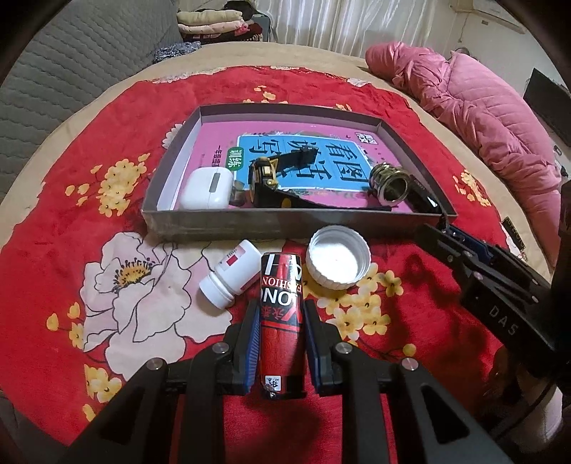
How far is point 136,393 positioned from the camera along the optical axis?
48 millimetres

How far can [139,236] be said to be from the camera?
0.16 m

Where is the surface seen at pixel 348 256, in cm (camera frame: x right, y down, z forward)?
(5.3, 0.5, 17.2)

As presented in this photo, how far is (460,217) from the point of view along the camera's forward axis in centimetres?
23.9

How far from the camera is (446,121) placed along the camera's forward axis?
50.5 centimetres

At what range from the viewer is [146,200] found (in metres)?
0.15

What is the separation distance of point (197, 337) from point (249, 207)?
0.12m

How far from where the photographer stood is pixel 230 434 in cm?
9.9

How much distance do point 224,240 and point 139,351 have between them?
11.1cm

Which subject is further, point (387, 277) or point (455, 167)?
point (455, 167)

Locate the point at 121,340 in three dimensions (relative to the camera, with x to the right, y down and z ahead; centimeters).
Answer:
(-11.6, 6.5, 11.5)

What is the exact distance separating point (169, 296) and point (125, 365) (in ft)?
0.21

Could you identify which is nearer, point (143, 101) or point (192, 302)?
point (192, 302)

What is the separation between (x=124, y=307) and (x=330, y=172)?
0.24 m

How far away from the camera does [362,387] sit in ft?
0.18

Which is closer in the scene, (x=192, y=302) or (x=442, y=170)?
(x=192, y=302)

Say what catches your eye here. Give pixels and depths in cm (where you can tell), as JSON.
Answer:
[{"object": "white earbud case", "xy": [207, 189], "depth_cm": 17.2}, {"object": "grey tray", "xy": [250, 228], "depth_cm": 16.9}, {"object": "white pill bottle", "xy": [230, 273], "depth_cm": 14.0}, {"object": "white lid", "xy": [338, 261], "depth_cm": 16.9}, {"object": "pink quilted jacket", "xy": [482, 114]}]

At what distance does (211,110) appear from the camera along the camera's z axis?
0.27 metres
